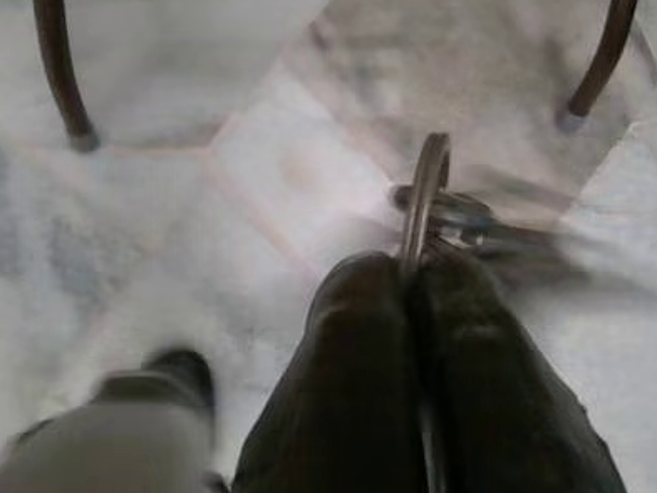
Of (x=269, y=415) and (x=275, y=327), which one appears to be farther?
(x=275, y=327)

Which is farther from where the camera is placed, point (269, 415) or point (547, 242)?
point (547, 242)

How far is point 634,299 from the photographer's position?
67.9cm

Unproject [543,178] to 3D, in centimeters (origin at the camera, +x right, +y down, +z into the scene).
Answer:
(21.7, -6.9, 67.5)

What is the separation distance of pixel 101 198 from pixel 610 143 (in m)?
0.510

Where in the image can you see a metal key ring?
(424, 186)

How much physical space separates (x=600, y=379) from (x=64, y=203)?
55.1 cm

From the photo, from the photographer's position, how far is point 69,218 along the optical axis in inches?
25.03

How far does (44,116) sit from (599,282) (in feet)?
1.856

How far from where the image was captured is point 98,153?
25.24 inches

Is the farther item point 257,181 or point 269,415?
point 257,181

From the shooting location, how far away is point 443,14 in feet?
2.227

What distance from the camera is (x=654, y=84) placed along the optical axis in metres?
0.697

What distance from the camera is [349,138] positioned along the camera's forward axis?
662mm

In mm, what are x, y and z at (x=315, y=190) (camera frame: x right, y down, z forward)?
(-13, -55, 655)

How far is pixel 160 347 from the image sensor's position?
2.080 ft

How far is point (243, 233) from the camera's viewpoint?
0.647m

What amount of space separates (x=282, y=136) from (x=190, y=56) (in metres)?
0.118
